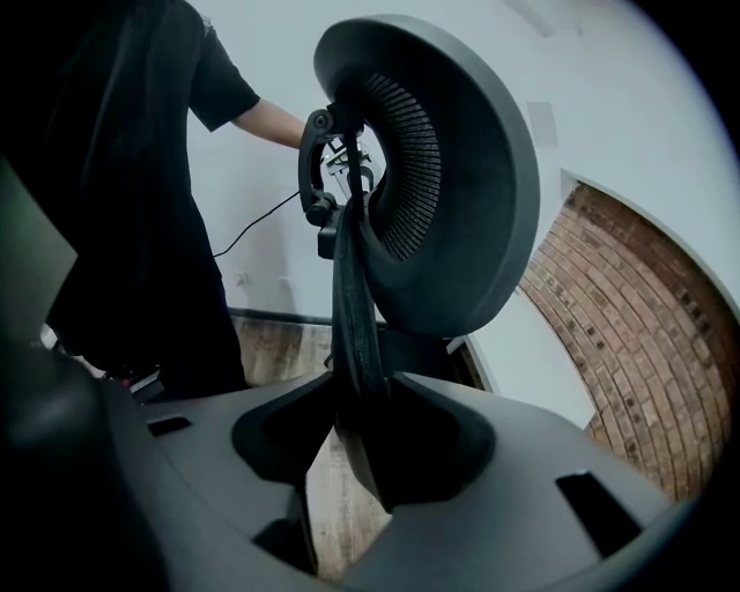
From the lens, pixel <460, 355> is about 1256 millimeters away.
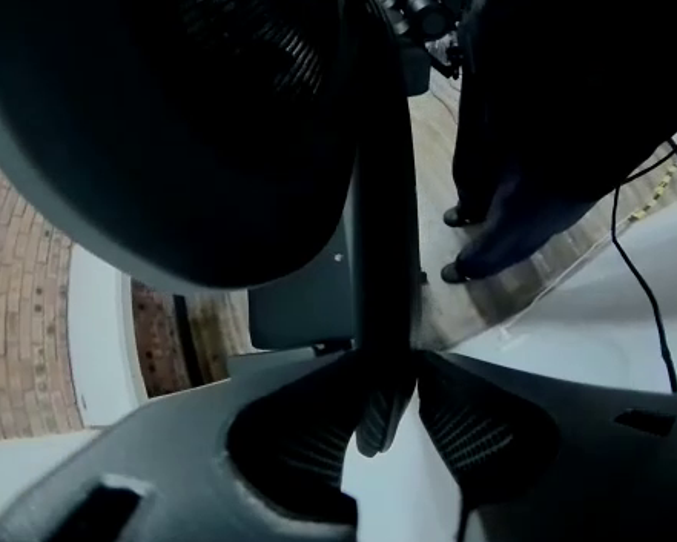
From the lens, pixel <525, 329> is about 564 millimeters away.
